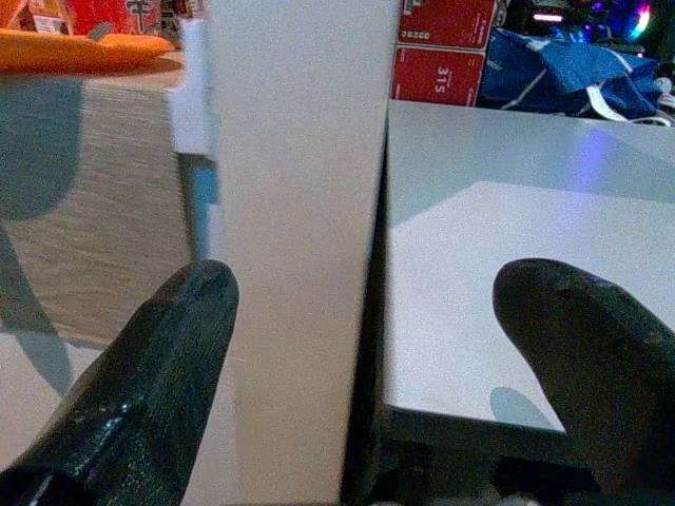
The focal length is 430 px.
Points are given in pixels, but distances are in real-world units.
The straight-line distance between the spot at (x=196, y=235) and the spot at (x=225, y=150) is six centimetres.
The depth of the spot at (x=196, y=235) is twenty-eight centimetres.
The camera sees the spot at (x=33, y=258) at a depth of thirty-one centimetres.
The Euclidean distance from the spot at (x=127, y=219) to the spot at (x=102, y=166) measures four centimetres.
